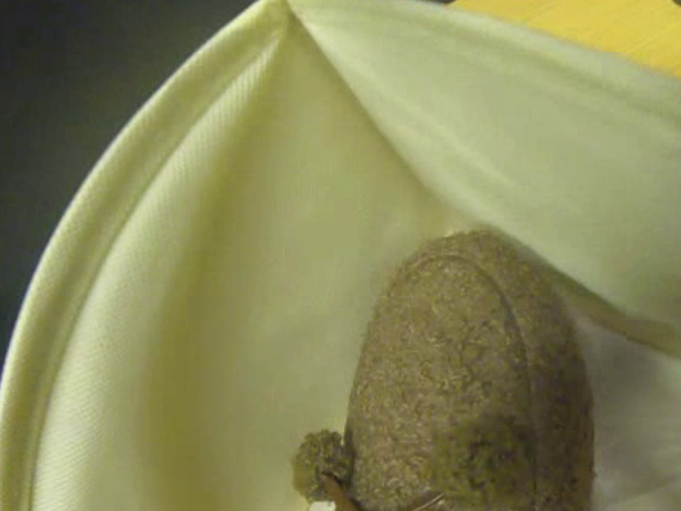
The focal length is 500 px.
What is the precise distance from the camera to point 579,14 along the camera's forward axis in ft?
0.969

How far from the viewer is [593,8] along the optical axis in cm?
29.4

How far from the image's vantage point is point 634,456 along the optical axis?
0.517 feet

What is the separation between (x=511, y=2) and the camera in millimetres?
331

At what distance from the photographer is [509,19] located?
32.0cm

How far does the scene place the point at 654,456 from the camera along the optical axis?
0.504ft
